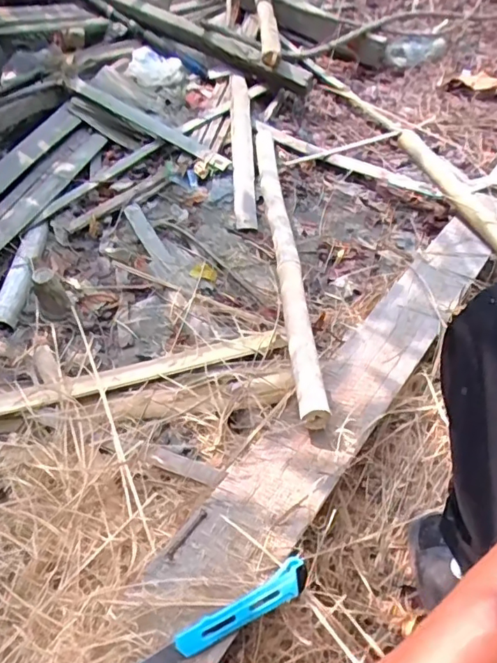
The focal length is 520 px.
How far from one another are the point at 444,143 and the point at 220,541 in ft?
3.716

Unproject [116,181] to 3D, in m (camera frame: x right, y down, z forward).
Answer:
(-0.301, -0.342, 1.200)

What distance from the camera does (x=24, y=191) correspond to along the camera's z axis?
1.146 m

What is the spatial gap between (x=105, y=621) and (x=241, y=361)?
441 mm

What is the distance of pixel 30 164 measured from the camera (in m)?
1.208

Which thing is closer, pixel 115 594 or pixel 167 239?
pixel 115 594

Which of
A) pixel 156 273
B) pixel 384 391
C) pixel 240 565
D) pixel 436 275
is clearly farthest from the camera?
pixel 156 273

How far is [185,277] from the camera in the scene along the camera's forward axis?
38.56 inches

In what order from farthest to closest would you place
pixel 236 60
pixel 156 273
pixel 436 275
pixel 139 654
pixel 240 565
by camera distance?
pixel 236 60, pixel 156 273, pixel 436 275, pixel 240 565, pixel 139 654

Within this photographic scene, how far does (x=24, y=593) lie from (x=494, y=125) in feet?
4.620

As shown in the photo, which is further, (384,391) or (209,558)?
(384,391)

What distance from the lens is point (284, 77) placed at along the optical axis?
1.464 metres

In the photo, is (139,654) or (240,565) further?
(240,565)

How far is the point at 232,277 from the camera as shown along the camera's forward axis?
3.296 ft

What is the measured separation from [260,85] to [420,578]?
1309mm

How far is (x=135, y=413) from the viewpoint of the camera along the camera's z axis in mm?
798

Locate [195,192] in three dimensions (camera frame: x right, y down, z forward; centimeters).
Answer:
(-11.8, -31.1, 117.6)

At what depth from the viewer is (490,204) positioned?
1019 mm

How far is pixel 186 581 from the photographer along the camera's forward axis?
519 millimetres

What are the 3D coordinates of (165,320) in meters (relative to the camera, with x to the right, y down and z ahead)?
(-0.148, -0.019, 0.930)

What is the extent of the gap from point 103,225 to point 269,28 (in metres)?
0.851

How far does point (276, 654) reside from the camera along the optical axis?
0.576 m

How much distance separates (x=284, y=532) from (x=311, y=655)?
0.138 m
